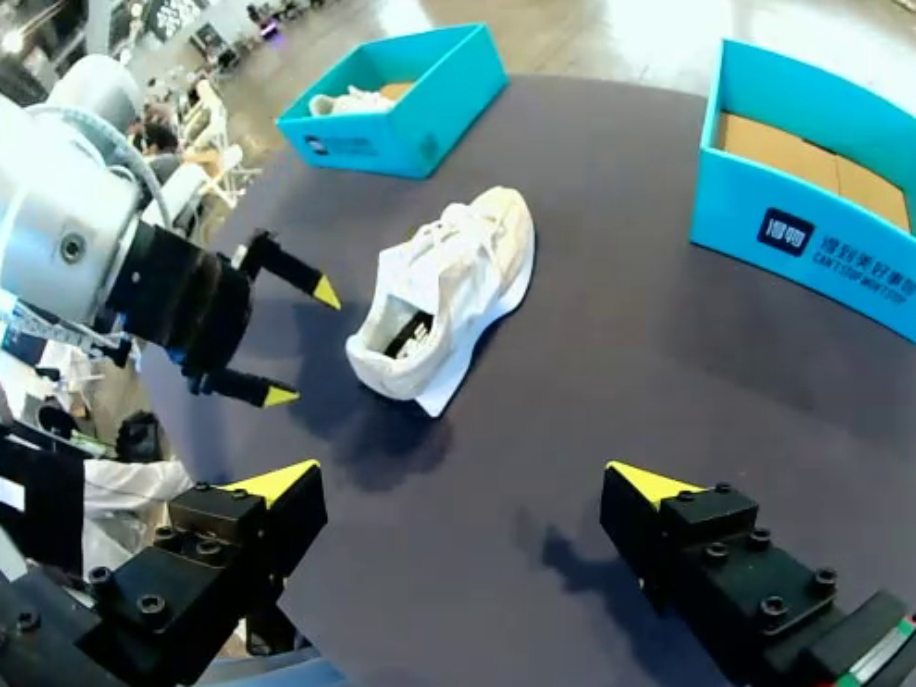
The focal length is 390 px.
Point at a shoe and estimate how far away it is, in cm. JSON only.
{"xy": [461, 274], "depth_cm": 37.5}
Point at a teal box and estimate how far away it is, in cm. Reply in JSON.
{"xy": [452, 65], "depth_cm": 53.5}
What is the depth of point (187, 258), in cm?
19.6
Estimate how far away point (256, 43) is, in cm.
491.4
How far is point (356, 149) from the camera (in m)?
0.612
